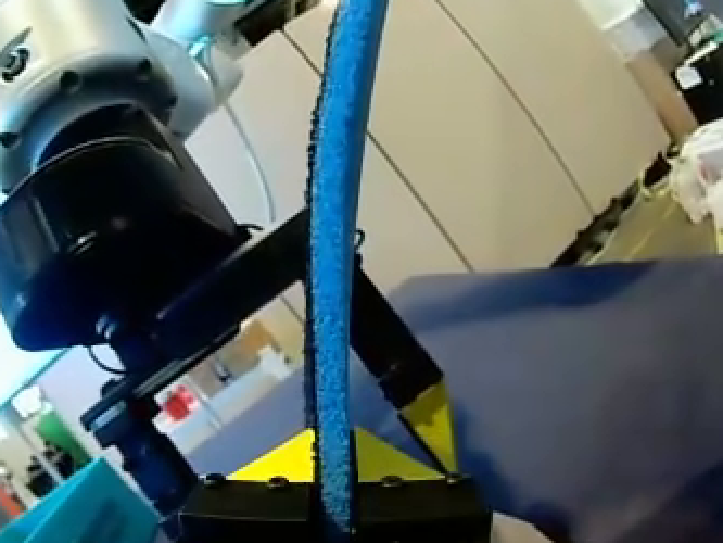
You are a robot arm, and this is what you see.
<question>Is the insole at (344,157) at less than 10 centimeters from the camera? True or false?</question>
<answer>true</answer>
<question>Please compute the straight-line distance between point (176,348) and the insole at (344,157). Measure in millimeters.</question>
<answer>It's about 117 millimeters.</answer>
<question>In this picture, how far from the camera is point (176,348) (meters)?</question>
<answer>0.156 meters or so.</answer>
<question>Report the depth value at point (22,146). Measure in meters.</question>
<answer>It's 0.139 meters away.</answer>
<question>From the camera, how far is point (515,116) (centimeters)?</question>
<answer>Roughly 224.7 centimeters.</answer>
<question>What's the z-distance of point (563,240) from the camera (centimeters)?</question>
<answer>235.4 centimeters from the camera.</answer>
